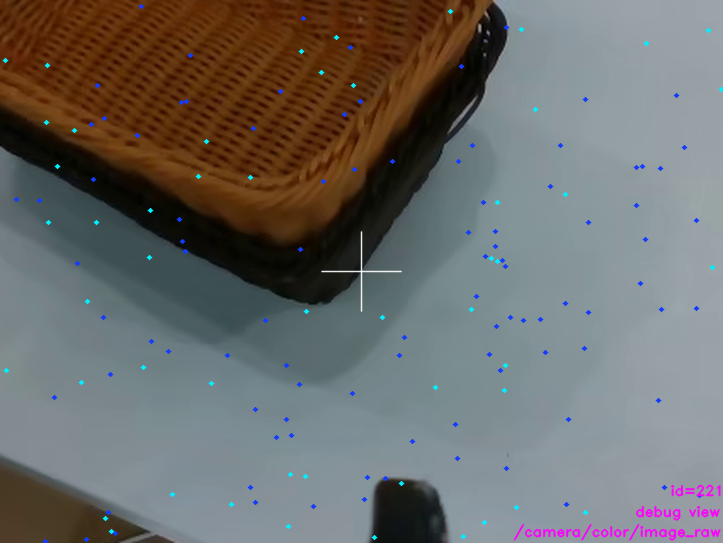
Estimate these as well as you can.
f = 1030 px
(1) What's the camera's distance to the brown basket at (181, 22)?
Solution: 612 millimeters
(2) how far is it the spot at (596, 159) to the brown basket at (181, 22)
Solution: 256 millimeters
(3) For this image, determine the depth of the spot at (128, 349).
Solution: 544 millimeters
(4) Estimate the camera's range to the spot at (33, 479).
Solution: 510 millimeters
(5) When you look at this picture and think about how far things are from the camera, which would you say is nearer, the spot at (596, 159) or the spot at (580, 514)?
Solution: the spot at (580, 514)
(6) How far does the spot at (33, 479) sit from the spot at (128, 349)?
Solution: 81 millimeters
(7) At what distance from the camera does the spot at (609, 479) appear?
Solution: 502 millimeters
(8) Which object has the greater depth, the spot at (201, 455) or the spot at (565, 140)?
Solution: the spot at (565, 140)
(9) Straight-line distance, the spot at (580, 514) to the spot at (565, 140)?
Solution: 229 millimeters
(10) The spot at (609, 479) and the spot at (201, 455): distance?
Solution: 196 millimeters
